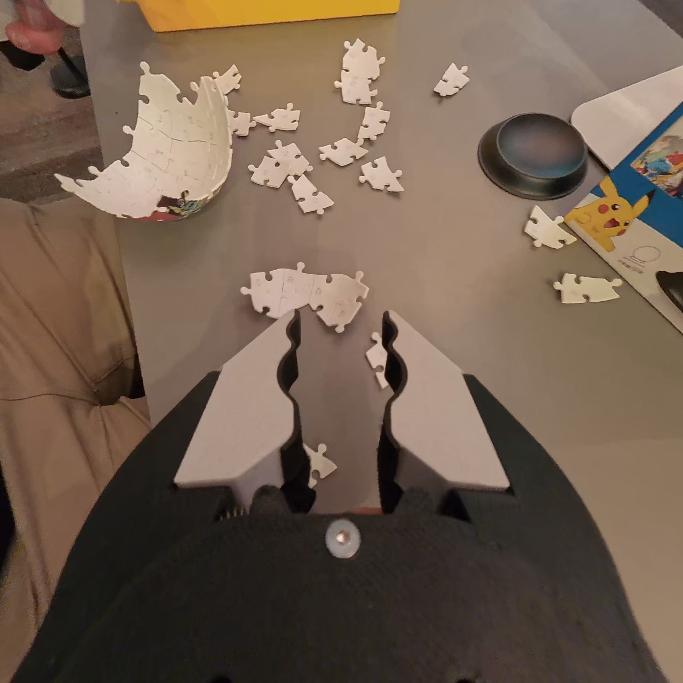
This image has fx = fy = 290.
What depth would a depth sensor at the camera report for the short joined strip near (307, 294)?
A. 71.1 centimetres B. 47.6 centimetres C. 21.4 centimetres D. 31.9 centimetres
C
Which is farther from the spot the photo was taken from, the spot at pixel (567, 304) or the spot at pixel (131, 397)?
A. the spot at pixel (567, 304) B. the spot at pixel (131, 397)
B
From the camera, how far is the shell near (166, 155)?
A. 24.4 centimetres B. 13.5 centimetres
A
Is the gap between the camera and the spot at pixel (25, 342) smaller than 10 centimetres?
A. Yes B. No
B
I'd like to know the distance between the short joined strip near (307, 294) and the spot at pixel (131, 397).
A. 26.0 centimetres B. 36.8 centimetres
A
How far are the shell near (166, 155) and the spot at pixel (83, 154) from each other?
A. 282.4 centimetres B. 144.7 centimetres C. 551.1 centimetres
B
